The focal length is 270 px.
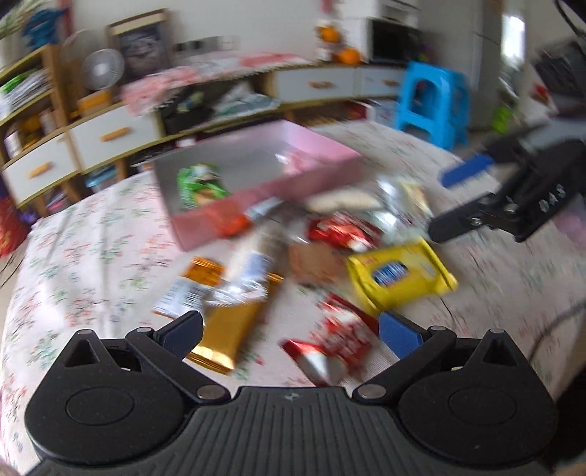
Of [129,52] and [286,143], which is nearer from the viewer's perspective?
[286,143]

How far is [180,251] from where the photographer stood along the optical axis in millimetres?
271

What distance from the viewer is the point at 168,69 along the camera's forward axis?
984 millimetres

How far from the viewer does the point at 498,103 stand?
1.48 meters

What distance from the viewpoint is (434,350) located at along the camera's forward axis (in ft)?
0.24

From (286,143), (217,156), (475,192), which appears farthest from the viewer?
(286,143)

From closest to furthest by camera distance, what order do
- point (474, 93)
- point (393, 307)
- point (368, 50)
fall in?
point (393, 307)
point (368, 50)
point (474, 93)

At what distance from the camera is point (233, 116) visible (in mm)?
1040

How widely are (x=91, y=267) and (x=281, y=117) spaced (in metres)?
1.18

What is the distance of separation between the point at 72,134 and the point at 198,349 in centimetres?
110.5

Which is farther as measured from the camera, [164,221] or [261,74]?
[261,74]

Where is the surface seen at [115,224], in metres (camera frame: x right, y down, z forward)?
(-0.238, -0.033, 0.316)

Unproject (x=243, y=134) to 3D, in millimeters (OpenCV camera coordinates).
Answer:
(-78, -191, 421)

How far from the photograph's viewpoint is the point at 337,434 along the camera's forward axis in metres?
0.05

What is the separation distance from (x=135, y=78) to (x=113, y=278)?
46.91 inches

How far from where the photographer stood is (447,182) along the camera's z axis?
22.1cm

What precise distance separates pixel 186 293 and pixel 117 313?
0.08 meters

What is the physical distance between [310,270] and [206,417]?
0.17m

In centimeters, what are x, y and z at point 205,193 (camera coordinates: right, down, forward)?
(-8.9, -5.8, 27.3)

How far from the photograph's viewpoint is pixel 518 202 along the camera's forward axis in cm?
10.5

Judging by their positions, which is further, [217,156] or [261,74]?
[261,74]

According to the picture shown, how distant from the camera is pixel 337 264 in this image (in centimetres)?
22.3

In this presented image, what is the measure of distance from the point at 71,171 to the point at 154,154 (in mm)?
383
